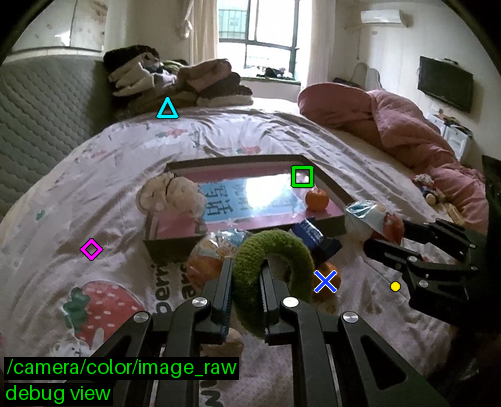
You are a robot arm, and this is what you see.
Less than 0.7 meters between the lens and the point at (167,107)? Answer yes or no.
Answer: No
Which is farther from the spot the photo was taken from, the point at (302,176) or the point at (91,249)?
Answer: point at (302,176)
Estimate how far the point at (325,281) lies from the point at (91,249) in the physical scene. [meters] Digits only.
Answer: 0.307
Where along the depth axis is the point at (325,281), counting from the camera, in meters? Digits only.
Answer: 0.175
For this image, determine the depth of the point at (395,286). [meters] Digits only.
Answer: 0.184
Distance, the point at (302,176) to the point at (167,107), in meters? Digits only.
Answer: 1.114
